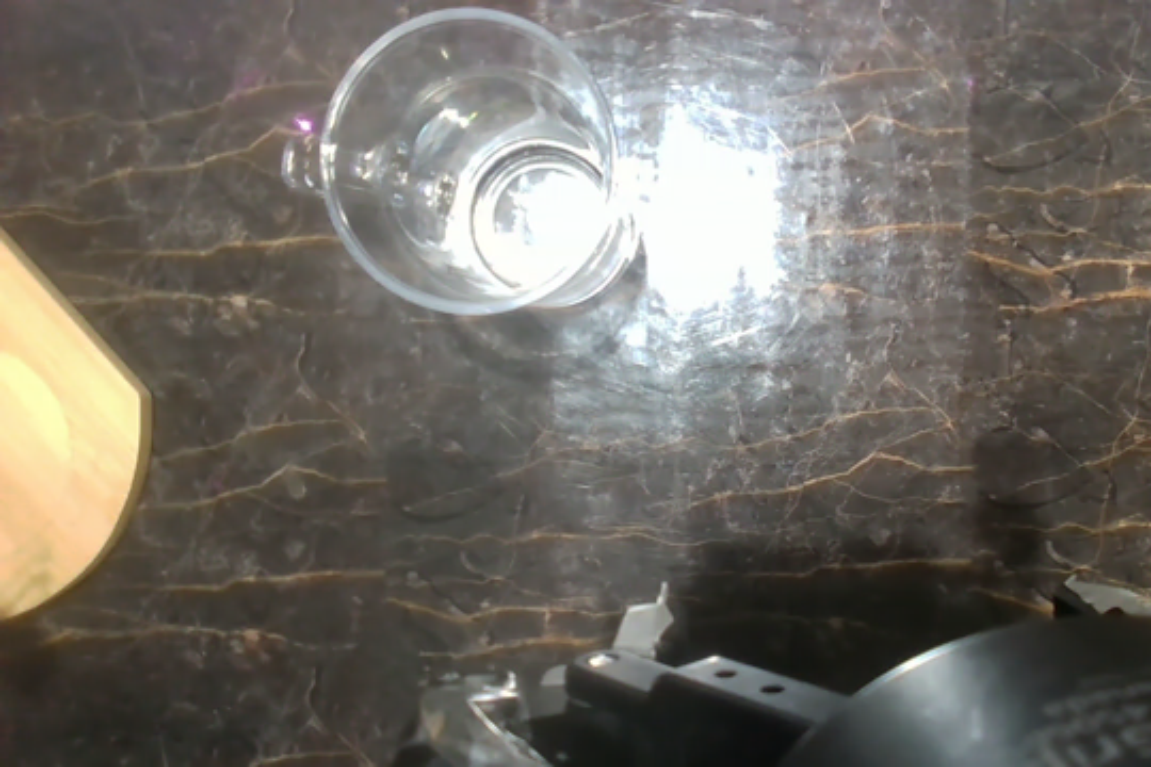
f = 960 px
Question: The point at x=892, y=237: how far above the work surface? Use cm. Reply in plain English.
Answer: It's 0.0 cm up.

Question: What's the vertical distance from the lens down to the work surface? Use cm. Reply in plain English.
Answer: The camera is at 42.3 cm.

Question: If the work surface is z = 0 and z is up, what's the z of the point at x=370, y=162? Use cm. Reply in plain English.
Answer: It's 10.4 cm up.

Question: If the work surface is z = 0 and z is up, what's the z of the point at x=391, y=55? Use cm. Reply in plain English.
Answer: Its height is 12.6 cm.

